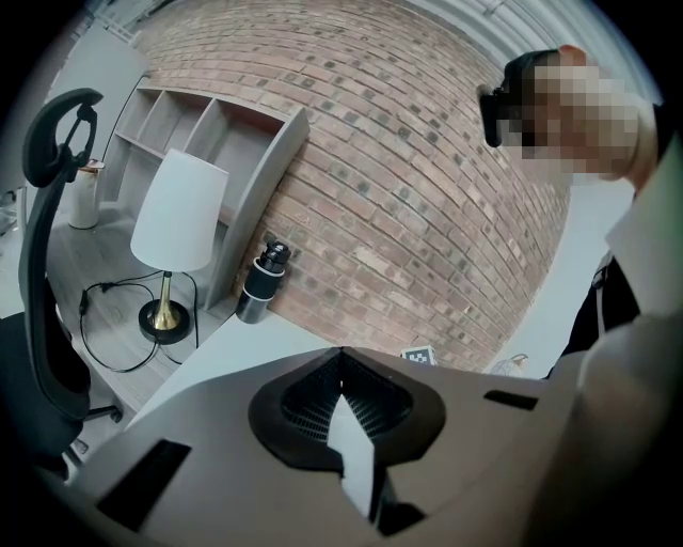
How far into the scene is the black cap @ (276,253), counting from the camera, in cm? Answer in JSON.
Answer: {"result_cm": 38.8}
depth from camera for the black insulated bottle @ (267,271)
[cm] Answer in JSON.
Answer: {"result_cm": 38.6}
